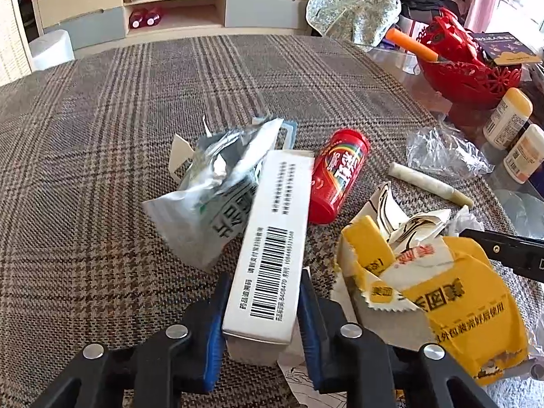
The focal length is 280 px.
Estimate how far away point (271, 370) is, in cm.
13.9
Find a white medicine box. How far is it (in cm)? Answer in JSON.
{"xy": [271, 244], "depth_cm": 11.1}
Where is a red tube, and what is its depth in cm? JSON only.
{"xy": [337, 176], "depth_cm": 19.2}
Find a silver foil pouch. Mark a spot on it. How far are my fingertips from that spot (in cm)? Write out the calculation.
Where the fingertips would meet: pixel (264, 282), depth ≈ 13.1 cm
Silver foil pouch: pixel (215, 189), depth ≈ 12.1 cm
Forward = object depth − fingertip depth = 12.1 − 13.1 = -1.0 cm
Right of the fingertips ≈ -2.2 cm
Down from the fingertips ≈ -4.3 cm
Total distance = √(forward² + right² + down²) = √((-1.0)² + (-2.2)² + (-4.3)²) = 4.9 cm
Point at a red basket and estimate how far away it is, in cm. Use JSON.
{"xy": [463, 68], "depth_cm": 29.4}
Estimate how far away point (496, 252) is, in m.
0.143
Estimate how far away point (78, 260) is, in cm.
16.0
